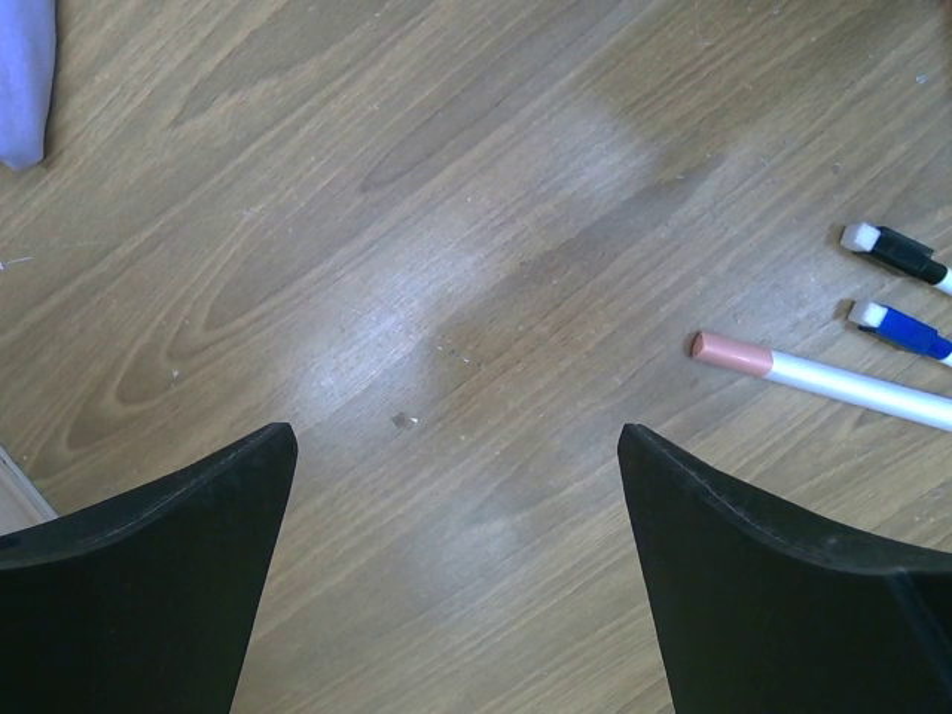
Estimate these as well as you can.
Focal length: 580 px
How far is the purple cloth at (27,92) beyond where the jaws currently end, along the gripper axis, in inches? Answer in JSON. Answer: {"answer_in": 6.1}
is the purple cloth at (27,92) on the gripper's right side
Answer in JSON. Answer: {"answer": false}
